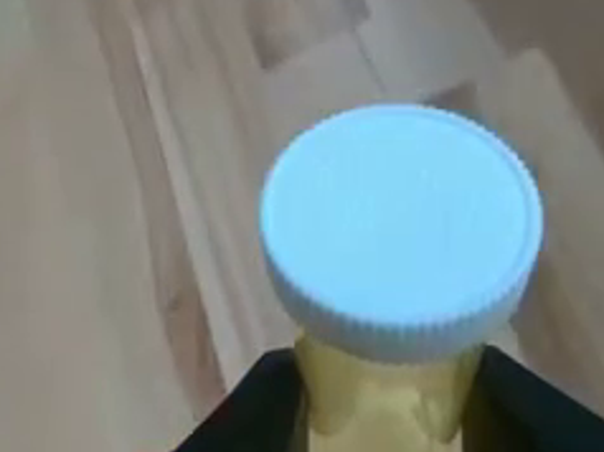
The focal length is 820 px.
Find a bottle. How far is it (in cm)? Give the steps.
Position in the image: (399, 194)
Edge pixels: (302, 327), (527, 277)
Size in pixels = √((527 - 302)² + (327 - 277)²) = 230 px
True size ≈ 2.1 cm
Distance = focal length × true size / size in pixels = 820 × 2.1 / 230 = 7.5 cm
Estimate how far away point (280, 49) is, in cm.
29.4
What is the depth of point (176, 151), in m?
0.294
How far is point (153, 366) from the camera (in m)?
0.268
